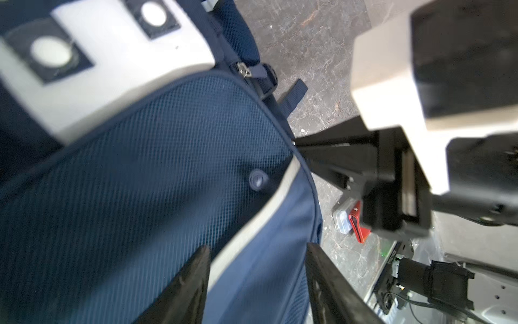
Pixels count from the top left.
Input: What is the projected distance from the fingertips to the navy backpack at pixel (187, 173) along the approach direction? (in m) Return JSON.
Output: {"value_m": 0.035}
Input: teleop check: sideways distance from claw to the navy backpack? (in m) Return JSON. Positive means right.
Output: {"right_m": -0.044}
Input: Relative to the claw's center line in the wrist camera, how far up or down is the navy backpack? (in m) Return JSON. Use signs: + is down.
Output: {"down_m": -0.028}
